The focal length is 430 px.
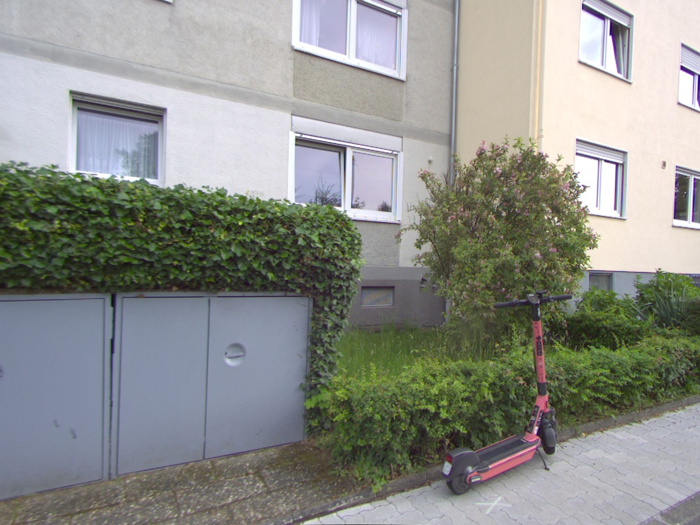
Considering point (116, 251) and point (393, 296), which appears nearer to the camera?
point (116, 251)

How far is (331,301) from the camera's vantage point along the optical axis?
10.8 feet

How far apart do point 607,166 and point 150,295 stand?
9.77m

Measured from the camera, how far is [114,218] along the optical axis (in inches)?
101

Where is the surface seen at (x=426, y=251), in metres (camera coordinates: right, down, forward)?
(1.36, -0.19, 7.68)

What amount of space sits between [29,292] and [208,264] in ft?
3.14

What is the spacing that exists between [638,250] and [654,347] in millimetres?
6037

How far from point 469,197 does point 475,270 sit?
2.99ft

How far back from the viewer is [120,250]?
2.56 meters

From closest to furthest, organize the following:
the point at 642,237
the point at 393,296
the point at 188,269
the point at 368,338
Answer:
the point at 188,269, the point at 368,338, the point at 393,296, the point at 642,237

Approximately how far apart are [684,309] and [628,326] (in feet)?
2.19

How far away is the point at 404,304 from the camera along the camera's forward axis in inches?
347

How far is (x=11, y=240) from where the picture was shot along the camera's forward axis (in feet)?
7.66

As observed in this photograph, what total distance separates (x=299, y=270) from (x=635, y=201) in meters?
9.16

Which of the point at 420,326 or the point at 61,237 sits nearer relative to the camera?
the point at 61,237

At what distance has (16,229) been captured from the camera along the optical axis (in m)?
2.33

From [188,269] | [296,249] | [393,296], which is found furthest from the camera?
[393,296]

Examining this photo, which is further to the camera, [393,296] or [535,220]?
[393,296]

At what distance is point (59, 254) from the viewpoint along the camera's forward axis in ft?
7.91

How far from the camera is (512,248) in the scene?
218 inches

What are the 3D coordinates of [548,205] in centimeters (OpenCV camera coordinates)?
(251, -70, 541)

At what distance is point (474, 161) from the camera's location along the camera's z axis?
20.4ft

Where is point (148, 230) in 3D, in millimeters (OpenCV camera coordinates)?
(-1227, -186, 2646)
